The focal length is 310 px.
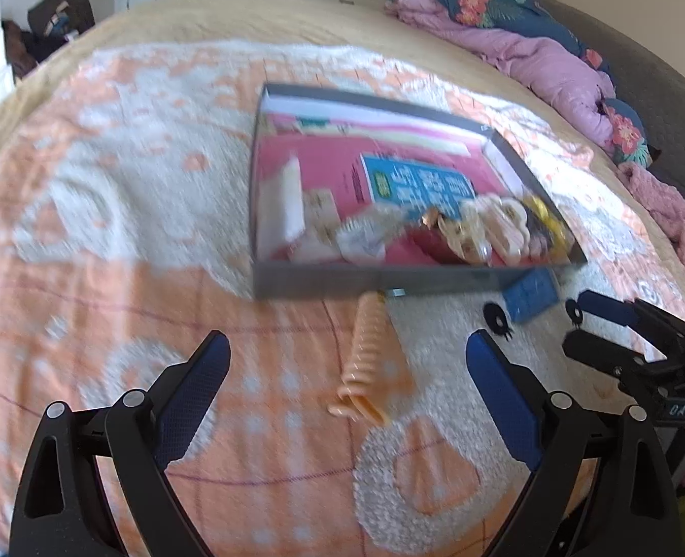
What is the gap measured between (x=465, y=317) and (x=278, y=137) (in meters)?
0.227

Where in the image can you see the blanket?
[93, 233]

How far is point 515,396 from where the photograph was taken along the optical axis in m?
0.073

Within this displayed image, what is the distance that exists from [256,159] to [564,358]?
0.293 m

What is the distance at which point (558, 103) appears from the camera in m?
0.794

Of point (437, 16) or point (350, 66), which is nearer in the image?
point (350, 66)

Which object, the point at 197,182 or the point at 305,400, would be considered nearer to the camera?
the point at 305,400

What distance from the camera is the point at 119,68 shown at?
29.2 centimetres

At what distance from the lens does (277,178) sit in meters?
0.203

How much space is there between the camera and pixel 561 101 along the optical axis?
77.5 cm

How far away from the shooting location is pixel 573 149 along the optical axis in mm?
487

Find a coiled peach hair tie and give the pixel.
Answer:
(365,360)

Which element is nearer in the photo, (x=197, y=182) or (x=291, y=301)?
(x=291, y=301)

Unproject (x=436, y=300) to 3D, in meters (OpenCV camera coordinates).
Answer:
(0.066, 0.016, 0.213)

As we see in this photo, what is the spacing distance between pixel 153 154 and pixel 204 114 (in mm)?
80

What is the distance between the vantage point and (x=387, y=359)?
177mm

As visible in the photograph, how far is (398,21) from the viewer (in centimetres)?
110.2

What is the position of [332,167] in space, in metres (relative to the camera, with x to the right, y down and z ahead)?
(-0.009, -0.096, 0.259)

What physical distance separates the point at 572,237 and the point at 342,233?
0.235m

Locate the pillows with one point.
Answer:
(494, 10)
